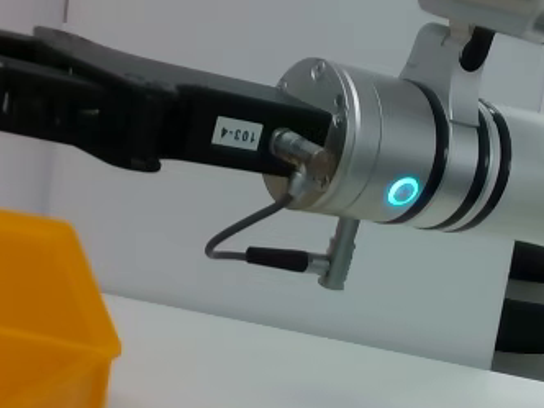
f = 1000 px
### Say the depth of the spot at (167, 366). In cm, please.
Maybe 69.6 centimetres.

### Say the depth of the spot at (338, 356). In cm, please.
Maybe 77.2 centimetres.

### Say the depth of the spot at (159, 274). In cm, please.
Maybe 86.4 centimetres.

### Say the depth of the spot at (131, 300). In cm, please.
Maybe 85.3 centimetres.

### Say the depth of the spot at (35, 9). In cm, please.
Maybe 81.7 centimetres.

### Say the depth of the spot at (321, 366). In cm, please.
Maybe 74.2 centimetres.

